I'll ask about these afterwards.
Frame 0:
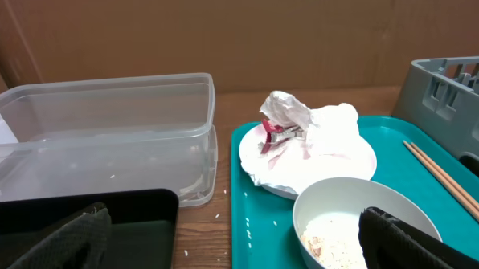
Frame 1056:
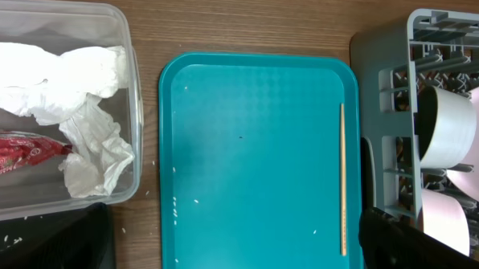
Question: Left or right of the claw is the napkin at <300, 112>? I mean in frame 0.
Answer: Right, as far as I can tell.

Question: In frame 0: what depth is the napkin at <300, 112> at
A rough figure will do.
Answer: That's 0.35 m.

